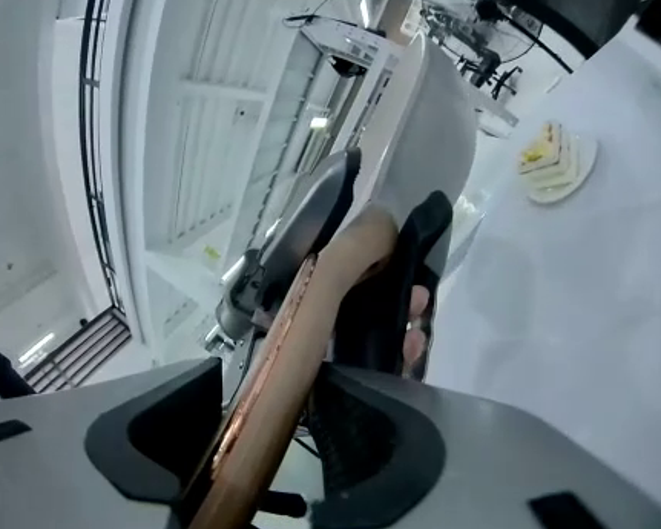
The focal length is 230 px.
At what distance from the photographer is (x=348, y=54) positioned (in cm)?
123.1

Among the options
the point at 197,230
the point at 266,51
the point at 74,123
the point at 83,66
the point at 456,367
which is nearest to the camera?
the point at 456,367

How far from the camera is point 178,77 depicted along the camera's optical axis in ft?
3.76

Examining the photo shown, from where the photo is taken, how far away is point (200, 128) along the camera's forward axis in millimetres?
1871

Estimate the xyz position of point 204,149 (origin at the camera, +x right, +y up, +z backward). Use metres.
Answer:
(-1.349, 1.291, -2.137)

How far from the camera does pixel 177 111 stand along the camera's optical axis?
1.39m

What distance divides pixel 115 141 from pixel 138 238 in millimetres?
938

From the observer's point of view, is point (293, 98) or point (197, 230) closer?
point (293, 98)

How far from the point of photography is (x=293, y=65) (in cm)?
103.0

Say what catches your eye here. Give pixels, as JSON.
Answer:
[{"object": "handle", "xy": [281, 354]}]

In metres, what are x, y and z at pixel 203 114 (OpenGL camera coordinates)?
(-1.194, 1.508, -1.794)

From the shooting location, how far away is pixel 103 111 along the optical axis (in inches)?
35.08

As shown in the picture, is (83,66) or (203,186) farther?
(203,186)

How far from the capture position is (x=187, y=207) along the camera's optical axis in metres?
2.43

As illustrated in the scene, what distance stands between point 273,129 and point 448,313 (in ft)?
4.65

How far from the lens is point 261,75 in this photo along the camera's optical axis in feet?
7.36

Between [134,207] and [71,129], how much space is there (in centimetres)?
138.7

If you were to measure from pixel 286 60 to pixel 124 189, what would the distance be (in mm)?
1628
